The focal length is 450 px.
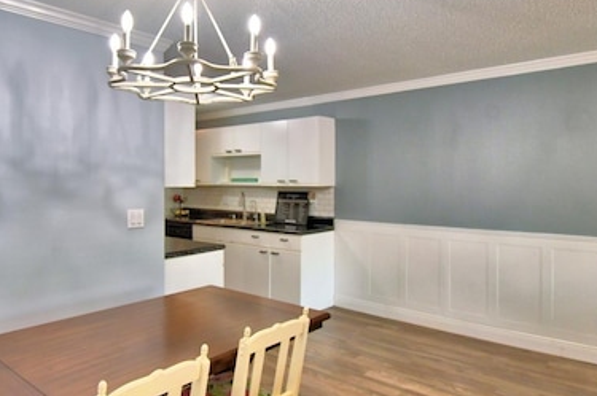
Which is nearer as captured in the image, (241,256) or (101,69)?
(101,69)

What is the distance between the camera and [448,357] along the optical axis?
3.73 m

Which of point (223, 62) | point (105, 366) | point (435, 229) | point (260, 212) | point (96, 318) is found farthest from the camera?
point (260, 212)

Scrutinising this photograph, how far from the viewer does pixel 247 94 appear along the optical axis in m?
2.13

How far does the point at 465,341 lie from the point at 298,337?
274 cm

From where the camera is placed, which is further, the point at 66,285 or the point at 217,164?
the point at 217,164

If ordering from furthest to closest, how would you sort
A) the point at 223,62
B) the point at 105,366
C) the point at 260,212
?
1. the point at 260,212
2. the point at 223,62
3. the point at 105,366

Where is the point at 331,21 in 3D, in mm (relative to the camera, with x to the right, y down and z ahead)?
(187, -1073, 2742)

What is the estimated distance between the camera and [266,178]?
203 inches

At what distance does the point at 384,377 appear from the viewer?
3.30 metres

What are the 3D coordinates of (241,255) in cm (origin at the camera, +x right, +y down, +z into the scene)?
(-66, 63, 495)

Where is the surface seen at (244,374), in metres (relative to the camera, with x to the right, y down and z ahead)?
(-0.20, 0.62, 1.59)

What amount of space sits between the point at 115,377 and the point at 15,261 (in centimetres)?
125

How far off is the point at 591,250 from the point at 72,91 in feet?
12.7

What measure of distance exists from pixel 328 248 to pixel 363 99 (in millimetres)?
1628

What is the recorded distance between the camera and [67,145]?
2.53 metres

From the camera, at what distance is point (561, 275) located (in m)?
3.81

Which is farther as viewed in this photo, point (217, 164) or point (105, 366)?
point (217, 164)

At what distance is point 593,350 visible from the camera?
369 cm

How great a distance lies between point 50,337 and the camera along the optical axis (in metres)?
1.84

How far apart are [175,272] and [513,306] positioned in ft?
9.19

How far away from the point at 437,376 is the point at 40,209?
2.88 metres

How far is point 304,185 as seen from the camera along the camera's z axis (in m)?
4.89
